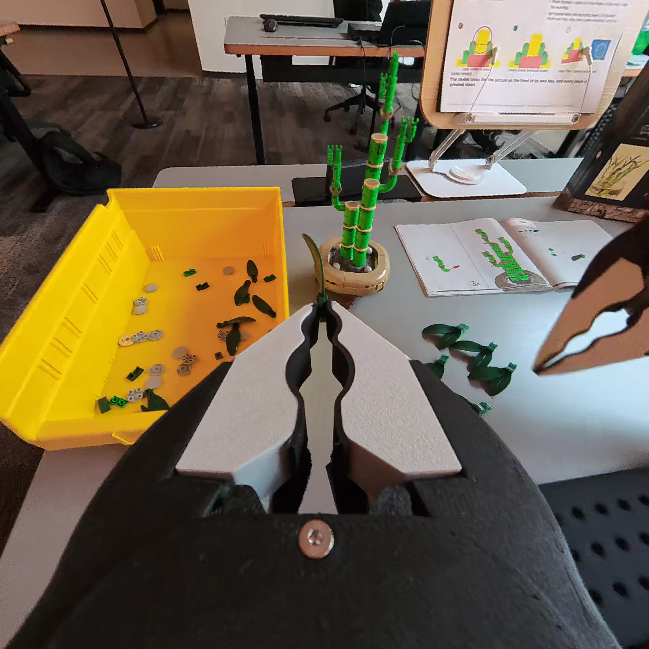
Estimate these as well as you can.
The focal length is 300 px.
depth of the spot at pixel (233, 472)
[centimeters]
about 6.3cm

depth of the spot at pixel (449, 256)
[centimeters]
about 48.0cm

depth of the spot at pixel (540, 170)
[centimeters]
about 71.0cm

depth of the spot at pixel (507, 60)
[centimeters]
about 46.8cm

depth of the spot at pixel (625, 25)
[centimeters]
about 46.7cm

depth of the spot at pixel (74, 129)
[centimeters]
about 253.4cm

